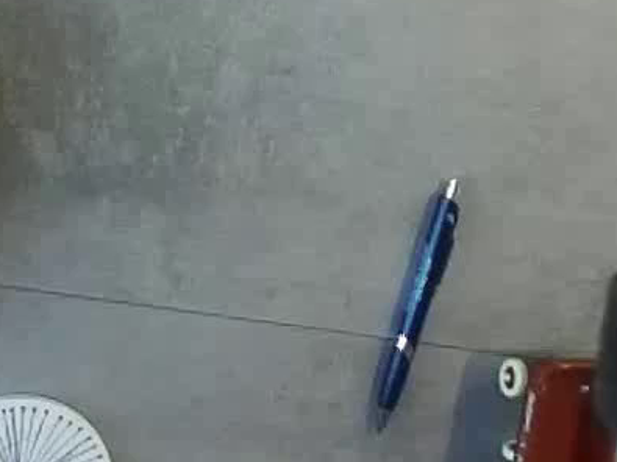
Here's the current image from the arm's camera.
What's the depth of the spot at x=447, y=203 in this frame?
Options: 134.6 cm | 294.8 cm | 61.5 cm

61.5 cm

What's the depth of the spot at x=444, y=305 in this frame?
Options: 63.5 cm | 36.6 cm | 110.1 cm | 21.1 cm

63.5 cm

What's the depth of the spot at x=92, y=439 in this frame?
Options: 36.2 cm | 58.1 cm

58.1 cm

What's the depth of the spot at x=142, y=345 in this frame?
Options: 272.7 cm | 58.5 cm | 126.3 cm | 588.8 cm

58.5 cm

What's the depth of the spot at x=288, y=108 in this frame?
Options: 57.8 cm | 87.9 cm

57.8 cm

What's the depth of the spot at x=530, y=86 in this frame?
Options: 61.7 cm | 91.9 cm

61.7 cm

